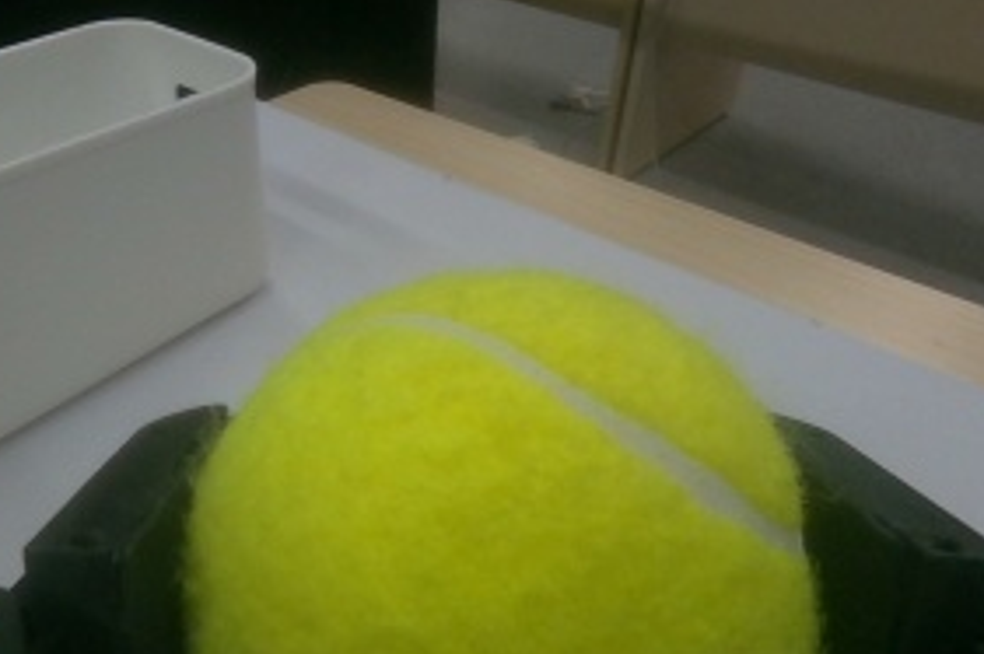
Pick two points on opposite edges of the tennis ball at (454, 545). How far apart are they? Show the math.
Physical size ~ 5.7 cm
Endpoints: (190, 545), (796, 545)
Apparent size = 796 - 190 = 606 px
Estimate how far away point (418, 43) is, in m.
1.377
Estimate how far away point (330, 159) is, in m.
0.432
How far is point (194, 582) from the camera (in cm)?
7.5
